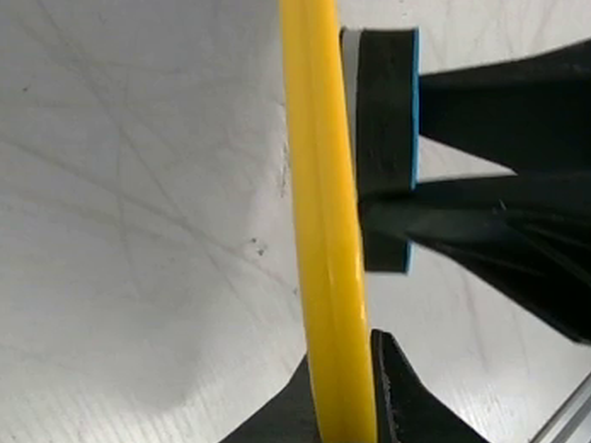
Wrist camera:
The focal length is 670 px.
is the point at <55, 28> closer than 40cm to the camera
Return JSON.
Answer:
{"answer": true}
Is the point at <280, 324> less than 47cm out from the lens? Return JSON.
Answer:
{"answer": true}
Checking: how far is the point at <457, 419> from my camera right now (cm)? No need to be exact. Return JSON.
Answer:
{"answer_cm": 9}
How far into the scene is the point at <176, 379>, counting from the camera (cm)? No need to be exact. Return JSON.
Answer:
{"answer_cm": 28}
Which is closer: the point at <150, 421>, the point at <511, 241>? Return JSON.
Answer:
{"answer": "point at <511, 241>"}
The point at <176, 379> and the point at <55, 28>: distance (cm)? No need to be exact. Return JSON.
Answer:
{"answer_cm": 15}
